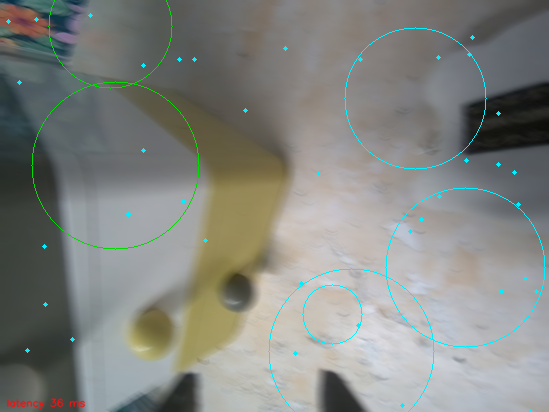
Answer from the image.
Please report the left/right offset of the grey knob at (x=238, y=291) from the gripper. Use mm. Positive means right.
-12
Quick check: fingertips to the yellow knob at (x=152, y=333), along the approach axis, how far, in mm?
60
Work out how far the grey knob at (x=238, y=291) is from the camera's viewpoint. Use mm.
211
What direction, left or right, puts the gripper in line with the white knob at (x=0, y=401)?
left
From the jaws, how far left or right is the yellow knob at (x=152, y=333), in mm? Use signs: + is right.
-62
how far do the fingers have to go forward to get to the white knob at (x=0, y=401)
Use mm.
13
